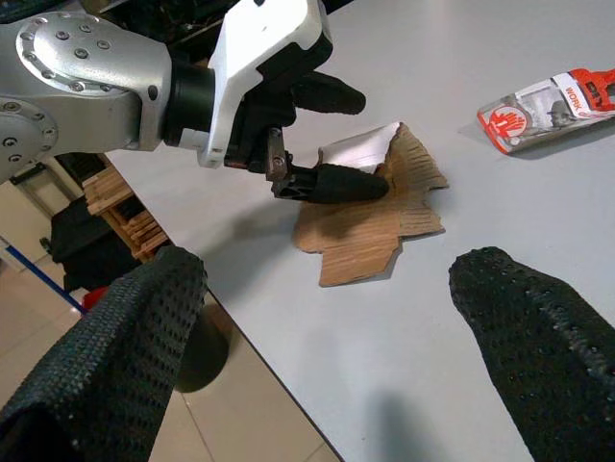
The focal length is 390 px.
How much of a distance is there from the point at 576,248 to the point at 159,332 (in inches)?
7.31

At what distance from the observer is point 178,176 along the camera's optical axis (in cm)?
38.6

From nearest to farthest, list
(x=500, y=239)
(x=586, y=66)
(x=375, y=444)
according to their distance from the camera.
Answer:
(x=375, y=444) → (x=500, y=239) → (x=586, y=66)

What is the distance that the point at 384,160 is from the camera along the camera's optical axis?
27.8 cm

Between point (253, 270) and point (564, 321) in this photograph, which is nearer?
point (564, 321)

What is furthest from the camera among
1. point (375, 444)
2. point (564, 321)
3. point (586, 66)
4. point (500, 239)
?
point (586, 66)

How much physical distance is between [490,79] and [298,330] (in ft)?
0.866

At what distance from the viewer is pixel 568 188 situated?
20.8cm

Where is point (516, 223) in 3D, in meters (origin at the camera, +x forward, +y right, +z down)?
(0.202, 0.109, -0.002)

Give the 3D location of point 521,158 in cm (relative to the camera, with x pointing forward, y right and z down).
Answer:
(23.8, 13.1, -4.2)

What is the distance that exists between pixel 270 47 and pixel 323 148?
0.155 m

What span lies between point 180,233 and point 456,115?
0.232 metres

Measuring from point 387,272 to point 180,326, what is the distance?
0.469 ft

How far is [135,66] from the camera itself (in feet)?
0.616

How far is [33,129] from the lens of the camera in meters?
0.176

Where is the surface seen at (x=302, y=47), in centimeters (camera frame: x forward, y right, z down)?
(17.2, -0.2, -7.9)

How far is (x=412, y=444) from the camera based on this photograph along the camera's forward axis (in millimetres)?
144

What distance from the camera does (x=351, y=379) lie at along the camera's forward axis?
172 millimetres

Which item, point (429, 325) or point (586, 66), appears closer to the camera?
point (429, 325)

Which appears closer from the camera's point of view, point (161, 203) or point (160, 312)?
point (160, 312)

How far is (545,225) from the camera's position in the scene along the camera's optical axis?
195mm

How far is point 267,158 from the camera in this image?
0.685 feet

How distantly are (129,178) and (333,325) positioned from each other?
1.070 ft
